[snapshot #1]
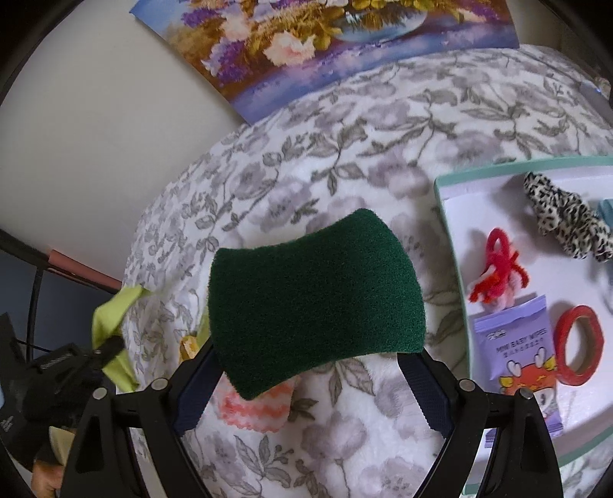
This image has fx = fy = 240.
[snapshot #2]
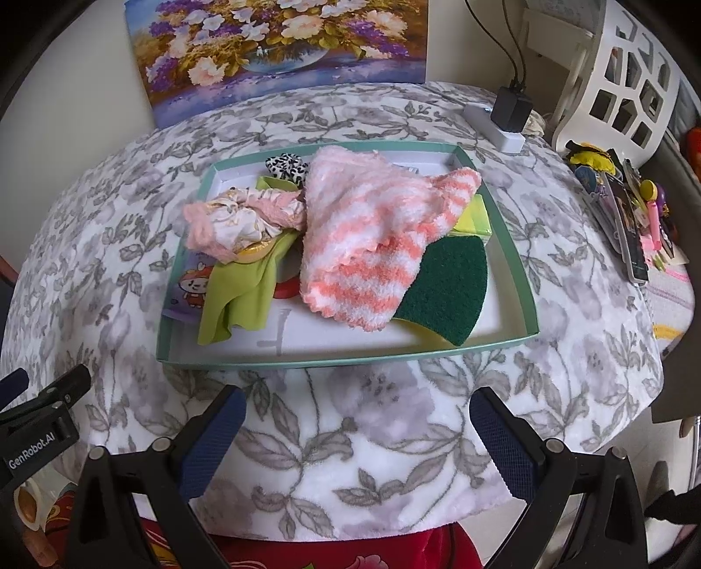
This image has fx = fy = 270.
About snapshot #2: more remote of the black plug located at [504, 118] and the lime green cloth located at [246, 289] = the black plug
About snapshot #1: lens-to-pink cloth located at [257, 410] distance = 160 mm
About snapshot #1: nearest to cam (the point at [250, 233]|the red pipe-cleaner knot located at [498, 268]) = the red pipe-cleaner knot located at [498, 268]
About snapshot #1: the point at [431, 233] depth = 171 mm
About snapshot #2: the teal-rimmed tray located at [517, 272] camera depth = 195 mm
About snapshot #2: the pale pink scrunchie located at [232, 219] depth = 153 mm
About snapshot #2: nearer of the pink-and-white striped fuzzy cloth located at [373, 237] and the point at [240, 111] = the pink-and-white striped fuzzy cloth located at [373, 237]
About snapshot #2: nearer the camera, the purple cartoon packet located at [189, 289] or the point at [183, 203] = the purple cartoon packet located at [189, 289]
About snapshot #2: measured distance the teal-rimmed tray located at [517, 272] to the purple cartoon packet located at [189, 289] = 263 mm
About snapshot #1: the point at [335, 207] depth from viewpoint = 226 mm
